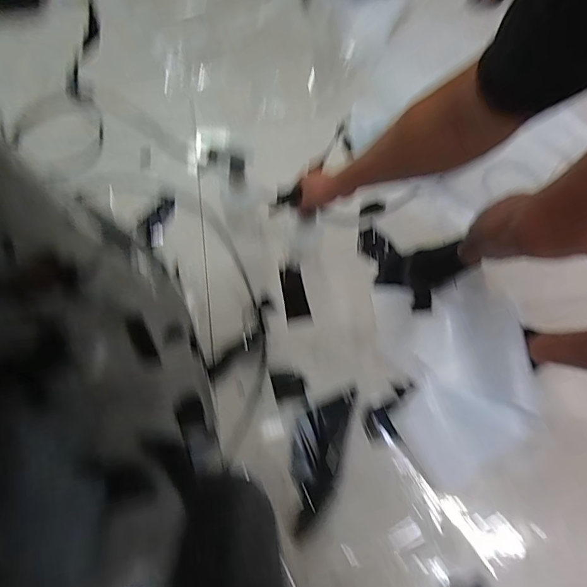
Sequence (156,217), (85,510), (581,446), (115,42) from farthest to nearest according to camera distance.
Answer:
(115,42)
(156,217)
(581,446)
(85,510)

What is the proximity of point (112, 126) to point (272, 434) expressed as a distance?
0.86 meters

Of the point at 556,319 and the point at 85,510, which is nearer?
the point at 85,510

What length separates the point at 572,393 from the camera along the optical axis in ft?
2.83

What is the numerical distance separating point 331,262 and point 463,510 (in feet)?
2.01

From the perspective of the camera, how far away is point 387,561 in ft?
2.78

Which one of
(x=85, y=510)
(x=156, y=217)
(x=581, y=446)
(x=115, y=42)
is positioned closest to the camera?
(x=85, y=510)

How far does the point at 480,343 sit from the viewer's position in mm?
930

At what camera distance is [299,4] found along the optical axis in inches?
46.78

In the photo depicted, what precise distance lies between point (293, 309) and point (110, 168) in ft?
2.03

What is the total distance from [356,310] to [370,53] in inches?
32.79

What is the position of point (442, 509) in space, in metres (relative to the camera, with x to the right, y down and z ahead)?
(0.319, 0.461, 0.872)

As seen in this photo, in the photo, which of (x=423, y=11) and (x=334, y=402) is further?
(x=423, y=11)

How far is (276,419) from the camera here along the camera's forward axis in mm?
893

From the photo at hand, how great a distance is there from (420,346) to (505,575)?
19.09 inches

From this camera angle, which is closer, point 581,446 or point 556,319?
point 581,446

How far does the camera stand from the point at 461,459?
880 mm

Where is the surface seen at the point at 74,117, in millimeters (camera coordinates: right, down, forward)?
(-544, -437, 1016)

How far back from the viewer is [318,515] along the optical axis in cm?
85.6

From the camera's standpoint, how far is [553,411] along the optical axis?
0.85 meters

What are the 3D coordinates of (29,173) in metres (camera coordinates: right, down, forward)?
(-0.652, -0.297, 1.010)

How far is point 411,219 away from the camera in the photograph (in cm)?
101.0

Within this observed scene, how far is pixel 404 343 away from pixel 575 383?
0.36 metres
